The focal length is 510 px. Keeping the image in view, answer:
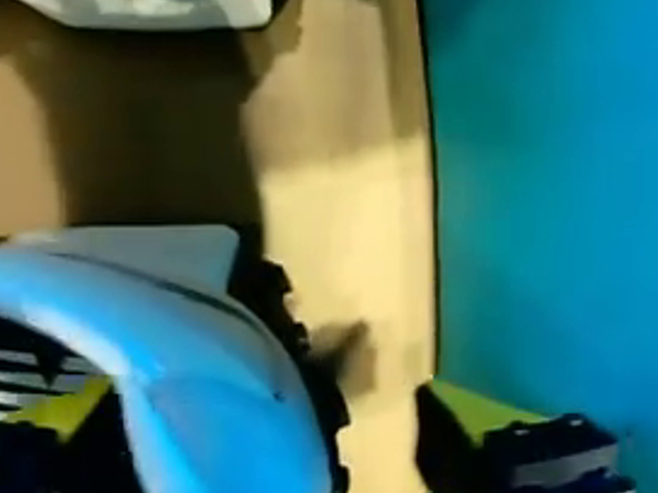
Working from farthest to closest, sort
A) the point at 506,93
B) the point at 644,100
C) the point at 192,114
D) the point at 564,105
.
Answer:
the point at 192,114, the point at 506,93, the point at 564,105, the point at 644,100

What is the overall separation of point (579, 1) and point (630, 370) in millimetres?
85

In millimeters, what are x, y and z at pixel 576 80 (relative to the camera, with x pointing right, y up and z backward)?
(60, 38, -108)

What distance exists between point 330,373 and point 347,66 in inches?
4.27

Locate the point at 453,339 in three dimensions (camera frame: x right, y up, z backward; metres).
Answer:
(0.045, -0.034, -0.177)

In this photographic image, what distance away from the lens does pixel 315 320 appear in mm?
175

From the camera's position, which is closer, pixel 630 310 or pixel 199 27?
pixel 630 310

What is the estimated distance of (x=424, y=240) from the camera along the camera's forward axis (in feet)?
0.604

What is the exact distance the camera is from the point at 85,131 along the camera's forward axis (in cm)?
15.1

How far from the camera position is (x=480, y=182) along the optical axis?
15.5 centimetres

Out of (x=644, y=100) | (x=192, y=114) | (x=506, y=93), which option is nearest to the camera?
(x=644, y=100)

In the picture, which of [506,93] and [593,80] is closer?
[593,80]

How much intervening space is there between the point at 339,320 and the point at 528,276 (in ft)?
0.225

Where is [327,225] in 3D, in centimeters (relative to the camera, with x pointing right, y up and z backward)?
(0.0, 0.7, -17.4)

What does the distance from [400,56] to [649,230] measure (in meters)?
0.116

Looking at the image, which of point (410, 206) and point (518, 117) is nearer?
point (518, 117)

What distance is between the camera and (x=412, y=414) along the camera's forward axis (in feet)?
0.615

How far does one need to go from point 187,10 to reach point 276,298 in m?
0.097

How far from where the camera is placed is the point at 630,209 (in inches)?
3.81

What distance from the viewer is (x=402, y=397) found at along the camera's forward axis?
0.610ft

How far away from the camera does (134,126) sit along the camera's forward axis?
15.5 cm

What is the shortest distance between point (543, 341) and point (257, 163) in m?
0.105

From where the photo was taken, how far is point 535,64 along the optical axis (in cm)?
12.2
